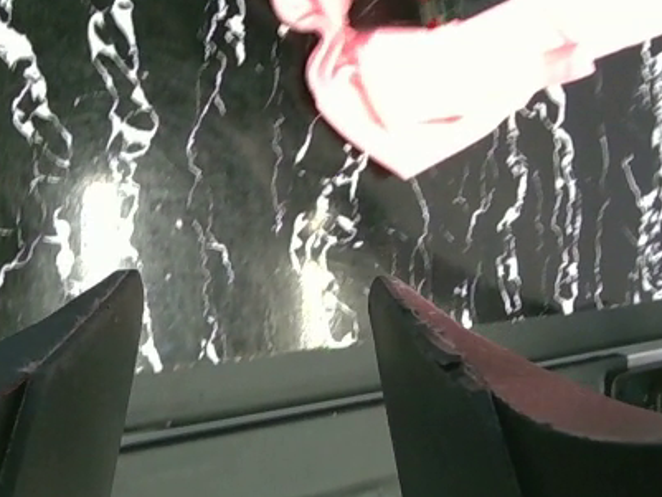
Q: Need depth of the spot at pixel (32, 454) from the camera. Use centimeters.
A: 8.1 cm from the camera.
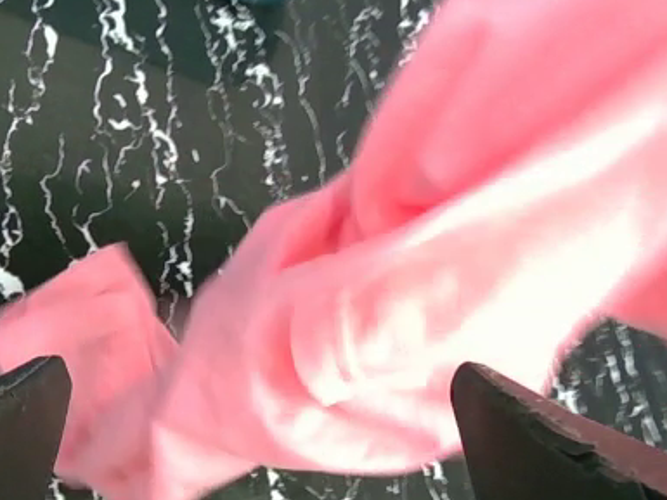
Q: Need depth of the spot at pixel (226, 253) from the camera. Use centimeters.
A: 51.2 cm from the camera.
